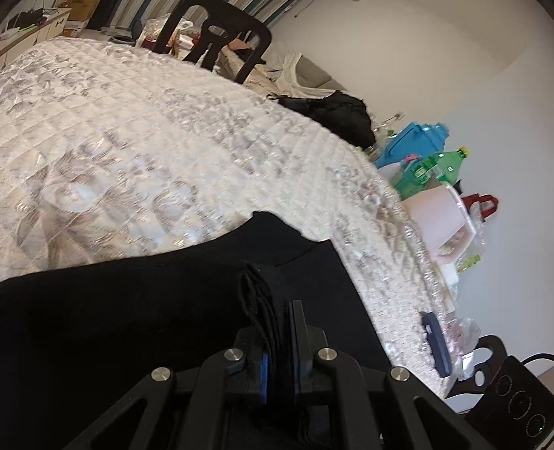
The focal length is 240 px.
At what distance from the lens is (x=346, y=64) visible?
2.170 m

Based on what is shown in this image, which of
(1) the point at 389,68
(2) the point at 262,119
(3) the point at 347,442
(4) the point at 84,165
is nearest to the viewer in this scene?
(3) the point at 347,442

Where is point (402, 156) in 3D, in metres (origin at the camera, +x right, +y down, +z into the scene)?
(0.425, -0.244, 0.712)

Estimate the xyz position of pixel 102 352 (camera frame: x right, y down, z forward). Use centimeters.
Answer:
(-8.9, 6.2, 8.3)

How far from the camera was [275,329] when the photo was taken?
0.095 meters

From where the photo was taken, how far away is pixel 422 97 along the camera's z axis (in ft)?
5.510

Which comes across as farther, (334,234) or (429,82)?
(429,82)

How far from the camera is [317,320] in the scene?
20.2cm

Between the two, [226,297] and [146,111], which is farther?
[146,111]

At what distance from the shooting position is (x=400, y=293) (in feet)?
1.287

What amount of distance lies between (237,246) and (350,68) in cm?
277.3

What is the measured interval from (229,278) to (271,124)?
374 mm

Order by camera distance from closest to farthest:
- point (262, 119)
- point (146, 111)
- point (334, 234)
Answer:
point (146, 111) → point (334, 234) → point (262, 119)

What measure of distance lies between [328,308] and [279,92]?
2546 mm

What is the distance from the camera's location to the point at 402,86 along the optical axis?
70.86 inches

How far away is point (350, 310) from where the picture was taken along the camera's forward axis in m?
0.234

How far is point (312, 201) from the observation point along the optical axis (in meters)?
0.351

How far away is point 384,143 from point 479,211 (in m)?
0.508

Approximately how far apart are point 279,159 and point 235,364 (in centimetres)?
33.2

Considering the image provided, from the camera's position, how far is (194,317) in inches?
5.05

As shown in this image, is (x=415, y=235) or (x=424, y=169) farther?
(x=424, y=169)

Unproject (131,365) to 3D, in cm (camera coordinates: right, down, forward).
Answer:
(-7.6, 7.0, 9.0)

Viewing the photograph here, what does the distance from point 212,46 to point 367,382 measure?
92.9 centimetres
